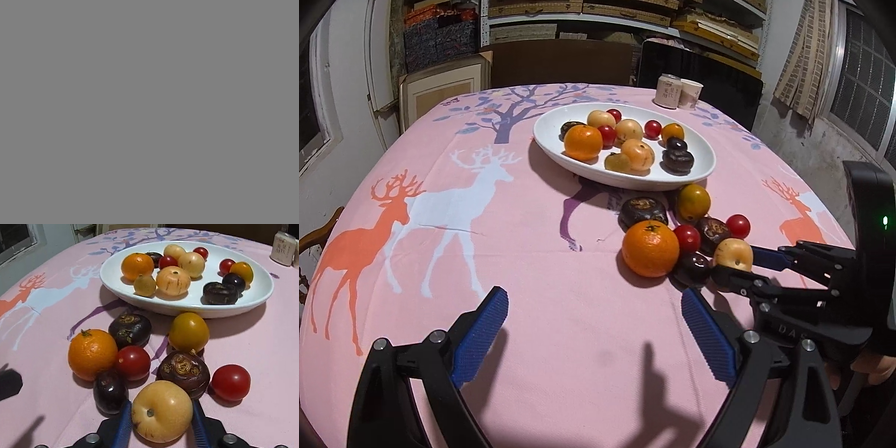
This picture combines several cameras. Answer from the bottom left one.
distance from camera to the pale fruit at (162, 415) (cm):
10.4
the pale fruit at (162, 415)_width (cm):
3.9
